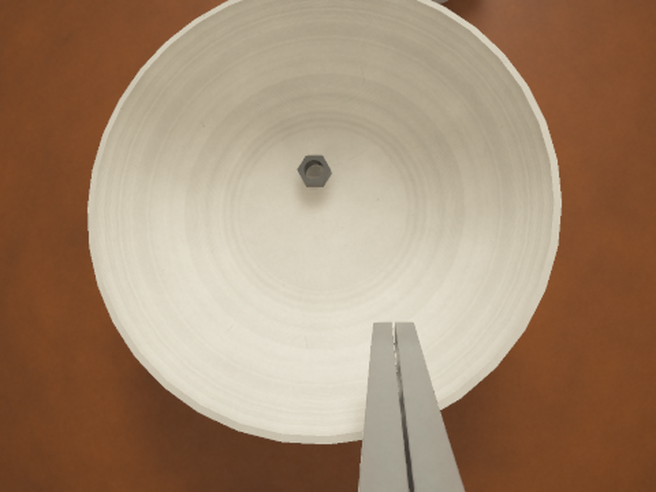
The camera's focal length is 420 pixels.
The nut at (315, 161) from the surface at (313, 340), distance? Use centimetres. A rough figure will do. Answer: It comes to 8 centimetres.
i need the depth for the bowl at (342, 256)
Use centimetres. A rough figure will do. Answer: The camera is 18 centimetres from the bowl at (342, 256).
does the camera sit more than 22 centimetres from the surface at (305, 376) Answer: No
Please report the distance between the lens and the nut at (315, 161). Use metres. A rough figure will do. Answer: Close to 0.18 metres.
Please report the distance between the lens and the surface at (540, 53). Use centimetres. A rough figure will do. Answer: It's about 19 centimetres away.
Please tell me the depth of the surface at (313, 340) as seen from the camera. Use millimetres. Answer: Close to 170 millimetres.
